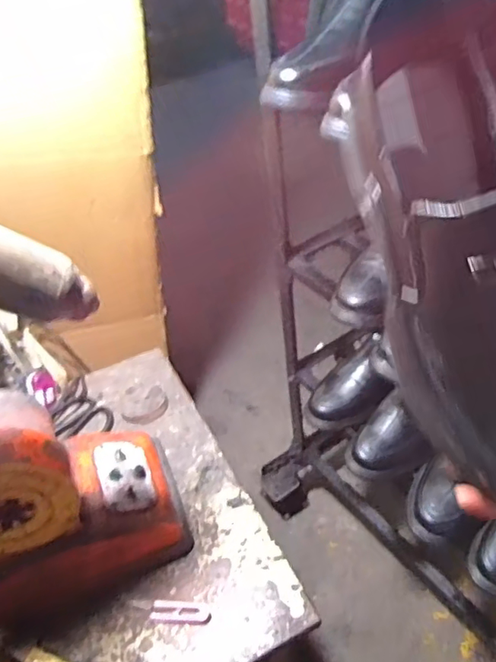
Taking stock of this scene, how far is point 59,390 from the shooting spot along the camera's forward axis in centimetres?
88.0

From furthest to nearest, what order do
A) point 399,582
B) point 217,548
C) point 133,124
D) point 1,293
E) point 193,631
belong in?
point 399,582 > point 133,124 > point 217,548 > point 193,631 > point 1,293

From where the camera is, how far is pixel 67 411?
2.885ft

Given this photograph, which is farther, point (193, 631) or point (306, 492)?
point (306, 492)

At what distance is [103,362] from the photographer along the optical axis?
103.8 cm

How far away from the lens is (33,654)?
1.923ft

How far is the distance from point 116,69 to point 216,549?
65.4 cm

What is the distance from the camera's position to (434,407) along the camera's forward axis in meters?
0.320

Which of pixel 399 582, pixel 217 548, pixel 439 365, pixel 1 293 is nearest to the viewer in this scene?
pixel 439 365

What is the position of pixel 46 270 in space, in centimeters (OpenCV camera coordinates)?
(-16.0, -4.5, 46.8)

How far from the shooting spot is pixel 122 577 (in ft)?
2.066

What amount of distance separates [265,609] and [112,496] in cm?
22.8

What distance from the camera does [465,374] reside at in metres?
0.299

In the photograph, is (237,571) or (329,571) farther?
(329,571)

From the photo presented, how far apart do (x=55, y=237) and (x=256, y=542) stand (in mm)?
539

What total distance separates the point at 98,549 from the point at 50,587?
0.203 feet

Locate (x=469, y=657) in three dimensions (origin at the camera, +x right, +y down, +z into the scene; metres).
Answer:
(0.392, 0.581, 0.852)

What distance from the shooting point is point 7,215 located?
0.802 m

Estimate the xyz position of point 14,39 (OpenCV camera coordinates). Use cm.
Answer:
(-28.2, -35.2, 75.0)

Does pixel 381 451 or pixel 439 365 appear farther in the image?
pixel 381 451

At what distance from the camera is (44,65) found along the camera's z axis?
77.3 centimetres

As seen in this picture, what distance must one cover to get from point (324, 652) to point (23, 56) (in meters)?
1.006

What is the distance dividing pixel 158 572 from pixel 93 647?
105 mm
